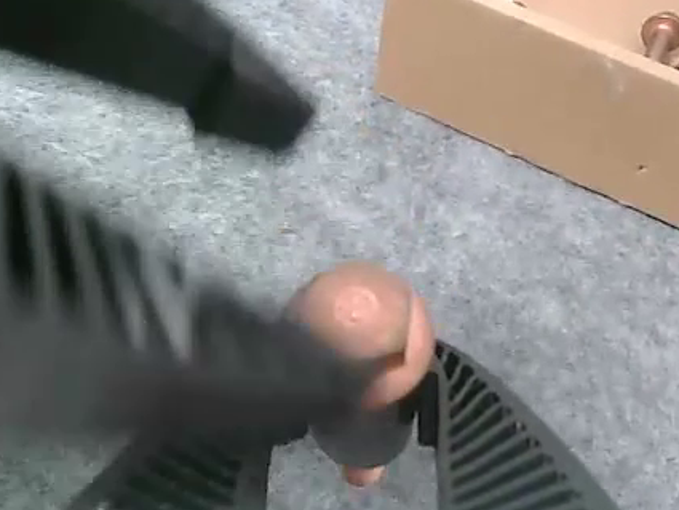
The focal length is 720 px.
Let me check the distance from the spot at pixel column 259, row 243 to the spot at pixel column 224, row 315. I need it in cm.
Roughly 18.4 centimetres.
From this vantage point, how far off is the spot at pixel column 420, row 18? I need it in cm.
Looks like 27.2 centimetres.
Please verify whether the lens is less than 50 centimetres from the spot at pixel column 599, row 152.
Yes
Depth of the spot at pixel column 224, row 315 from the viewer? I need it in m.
Close to 0.088 metres.
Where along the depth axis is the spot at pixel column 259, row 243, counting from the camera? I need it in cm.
Approximately 27.2 centimetres.
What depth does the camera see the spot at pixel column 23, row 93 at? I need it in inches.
It's roughly 11.9 inches from the lens.
